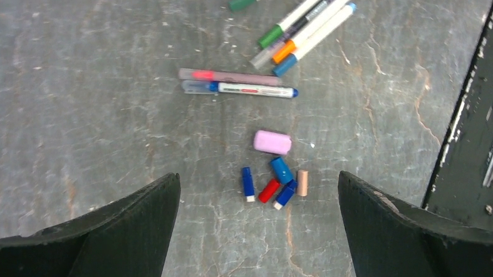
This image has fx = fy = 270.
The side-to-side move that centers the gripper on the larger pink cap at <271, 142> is 1.4 cm to the right.
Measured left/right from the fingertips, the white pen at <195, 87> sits 7.3 cm to the left.
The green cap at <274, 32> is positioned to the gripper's right.
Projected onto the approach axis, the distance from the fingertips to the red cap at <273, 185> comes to 9.0 cm.
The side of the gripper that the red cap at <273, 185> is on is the right.
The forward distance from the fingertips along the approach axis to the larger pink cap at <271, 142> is 12.0 cm.
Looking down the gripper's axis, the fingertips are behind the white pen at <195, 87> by 17.2 cm.
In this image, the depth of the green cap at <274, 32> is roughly 31.2 cm.
